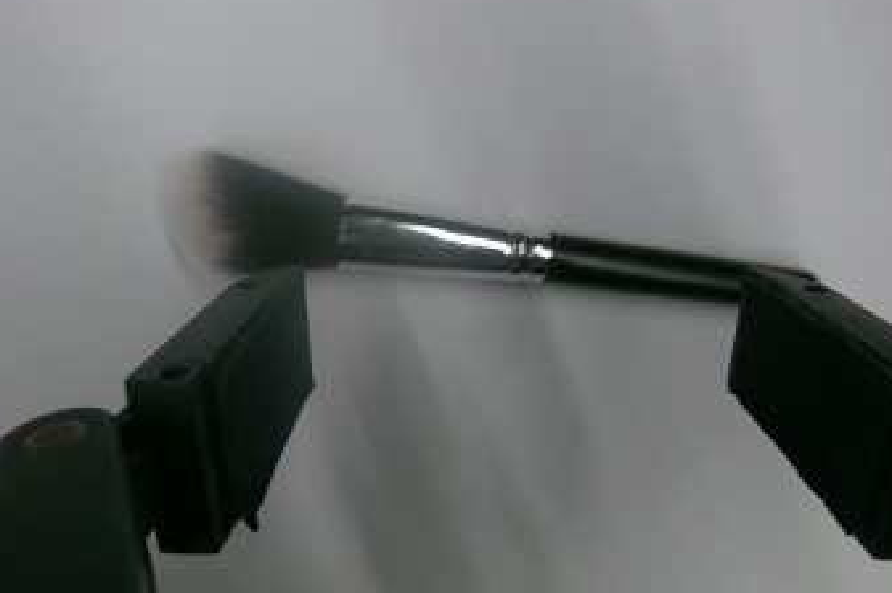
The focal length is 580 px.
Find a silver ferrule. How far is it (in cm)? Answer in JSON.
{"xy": [390, 239], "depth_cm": 12.1}
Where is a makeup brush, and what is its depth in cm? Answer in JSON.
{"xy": [263, 221], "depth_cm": 11.2}
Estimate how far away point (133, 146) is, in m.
0.12
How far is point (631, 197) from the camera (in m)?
0.14
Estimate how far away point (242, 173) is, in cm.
11.3
